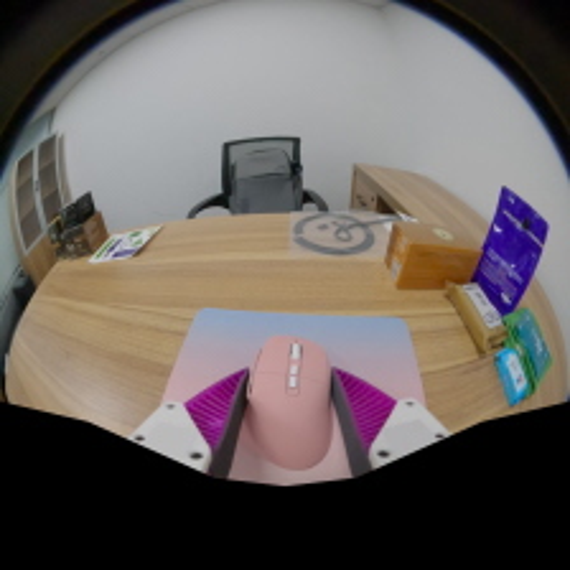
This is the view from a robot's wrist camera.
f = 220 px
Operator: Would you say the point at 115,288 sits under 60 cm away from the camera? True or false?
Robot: true
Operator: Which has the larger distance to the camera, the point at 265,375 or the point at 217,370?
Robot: the point at 217,370
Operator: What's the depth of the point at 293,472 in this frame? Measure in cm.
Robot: ~12.9 cm
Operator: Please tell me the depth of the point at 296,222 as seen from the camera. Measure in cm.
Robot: ~45.5 cm
